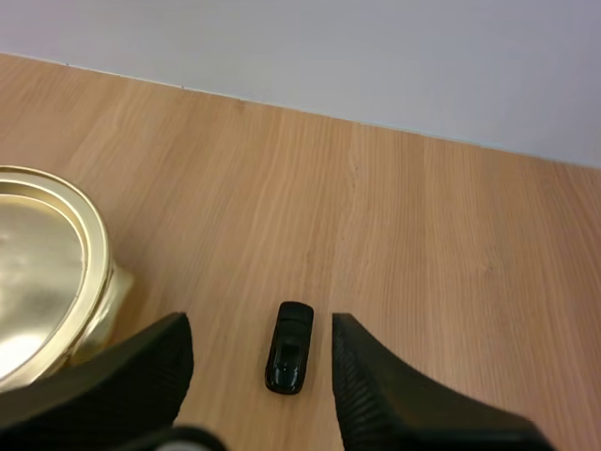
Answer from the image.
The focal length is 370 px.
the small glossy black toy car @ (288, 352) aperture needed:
0.027 m
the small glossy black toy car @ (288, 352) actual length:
0.066 m
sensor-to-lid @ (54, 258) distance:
0.224 m
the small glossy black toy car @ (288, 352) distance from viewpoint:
0.254 m
